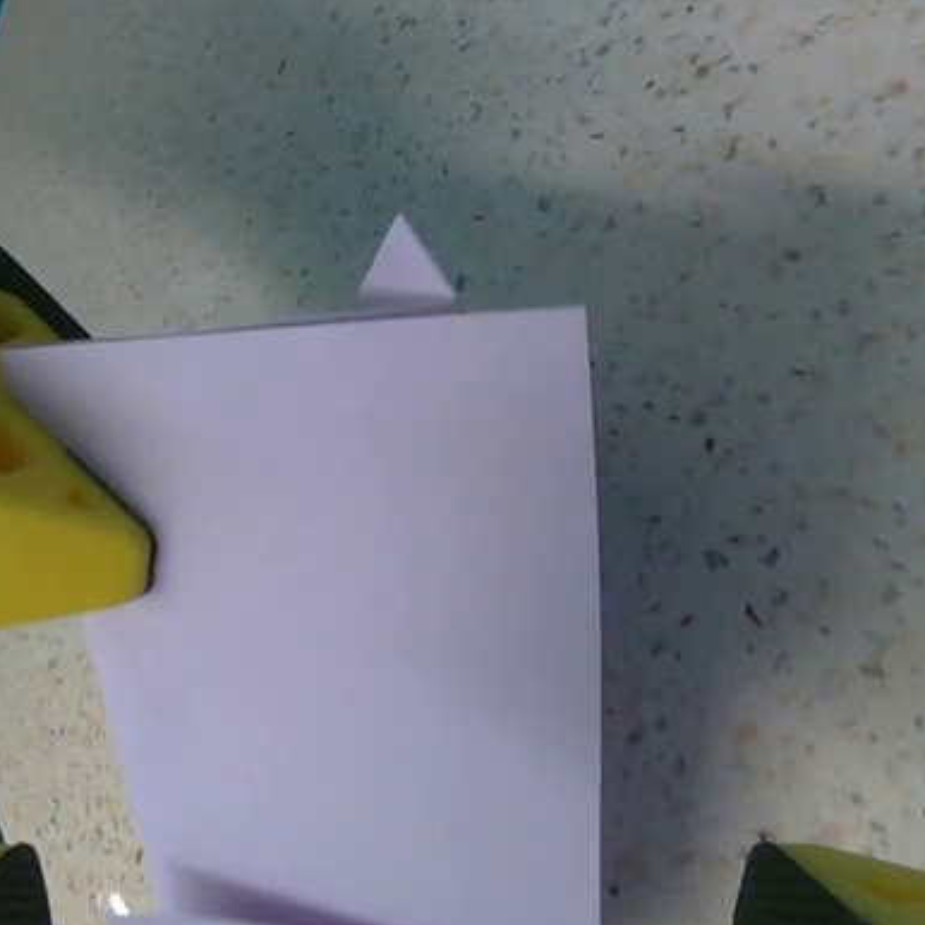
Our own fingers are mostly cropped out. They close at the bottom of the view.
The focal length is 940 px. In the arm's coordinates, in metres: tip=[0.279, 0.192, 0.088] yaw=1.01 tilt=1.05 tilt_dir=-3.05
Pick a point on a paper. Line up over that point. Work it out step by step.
Paper: at (355, 688)
Where the gripper would land: (768, 868)
Gap right in the image ≈ -0.040 m
Gap up in the image ≈ 0.028 m
Image right, in the arm's axes = (cos(yaw), sin(yaw)) = (cos(1.01), sin(1.01)) = (0.532, 0.847)
Image up, in the arm's axes = (-sin(yaw), cos(yaw)) = (-0.847, 0.532)
Move = gap right × image right + gap up × image up = -0.040 × (0.532, 0.847) + 0.028 × (-0.847, 0.532) = (-0.045, -0.019) m
Target = tip + move = (0.279, 0.192) + (-0.045, -0.019) = (0.234, 0.173) m
Length of the move = √((-0.045)² + (-0.019)²) = 0.049 m
Lined up before the move (within 0.02 m)? 0.049 ≥ 0.02, so no
